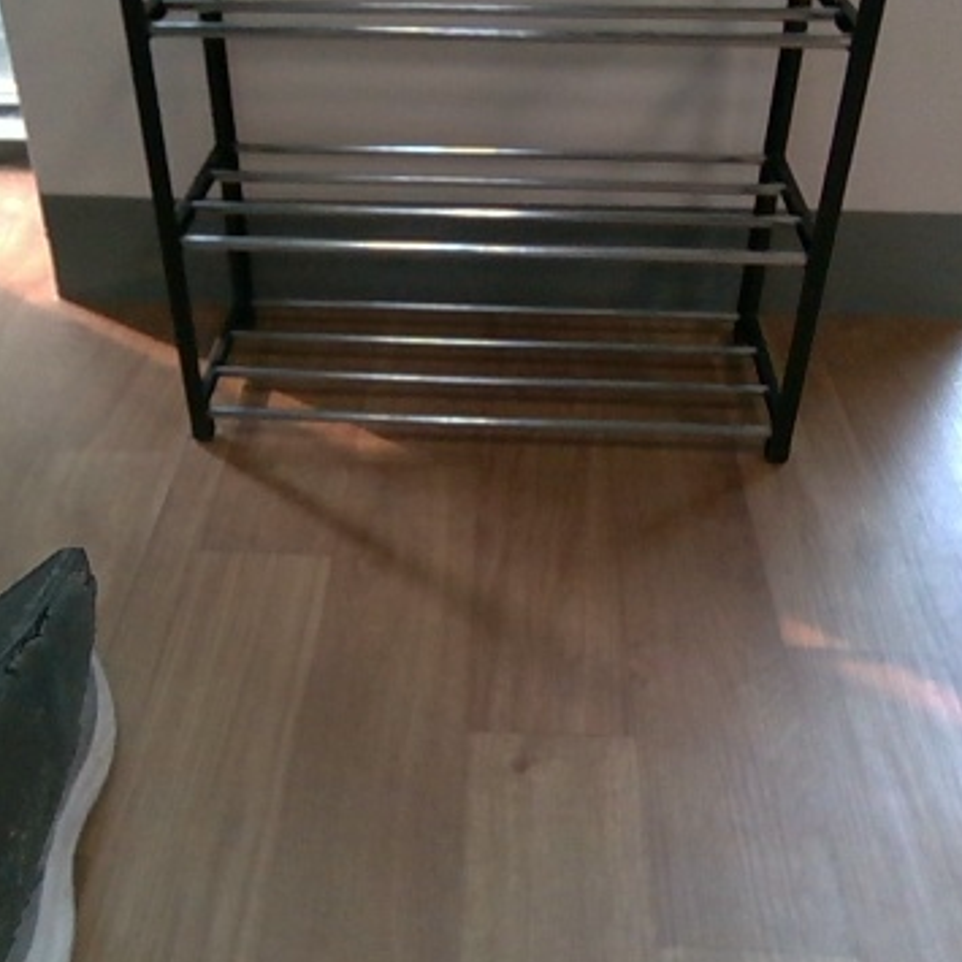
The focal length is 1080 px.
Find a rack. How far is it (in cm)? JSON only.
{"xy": [638, 345], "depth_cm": 105.5}
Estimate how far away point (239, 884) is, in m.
0.599
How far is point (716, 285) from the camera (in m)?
1.100
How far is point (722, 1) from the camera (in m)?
0.915
